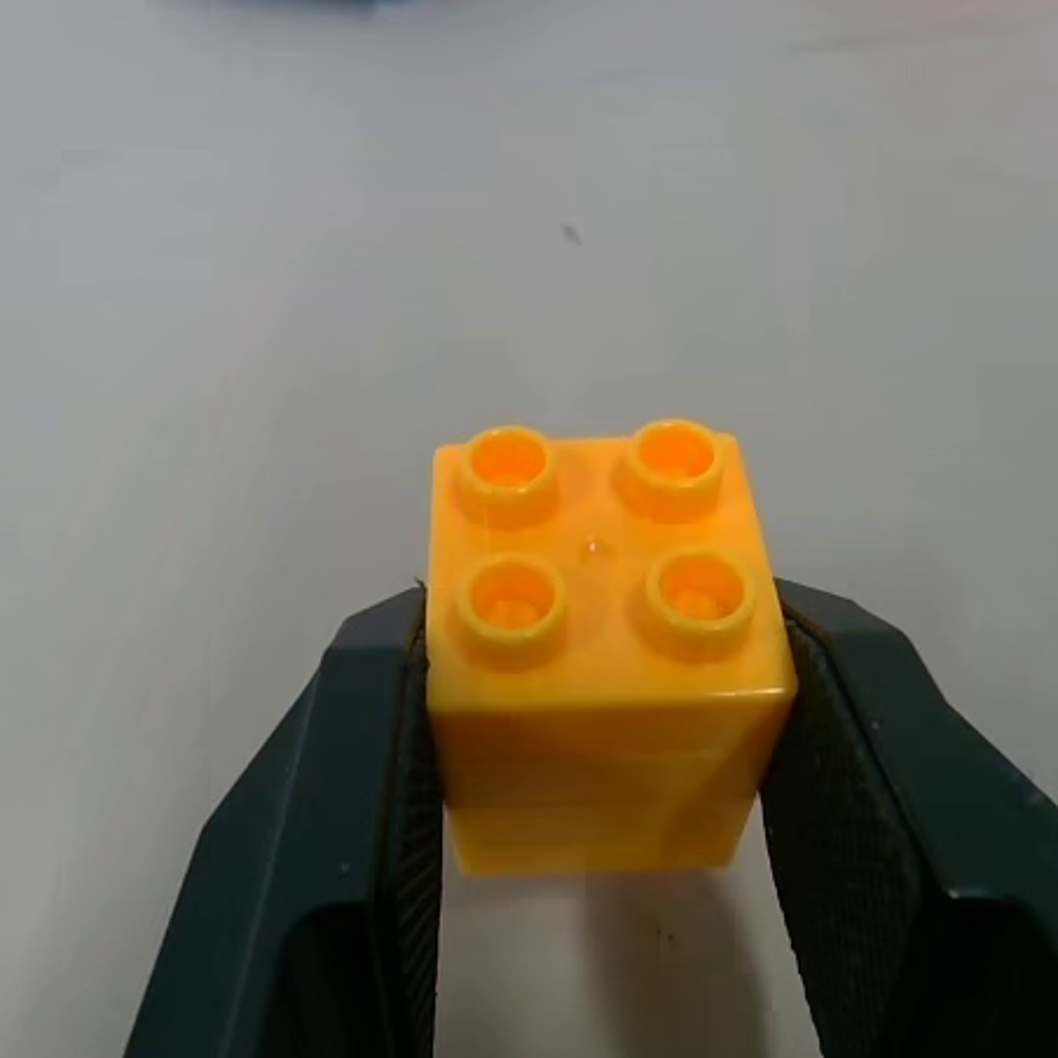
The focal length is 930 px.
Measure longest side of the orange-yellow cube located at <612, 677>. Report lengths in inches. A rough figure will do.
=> about 2 in
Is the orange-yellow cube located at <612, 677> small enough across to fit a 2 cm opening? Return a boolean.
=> false
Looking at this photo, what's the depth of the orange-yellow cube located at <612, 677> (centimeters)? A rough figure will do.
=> about 8 cm
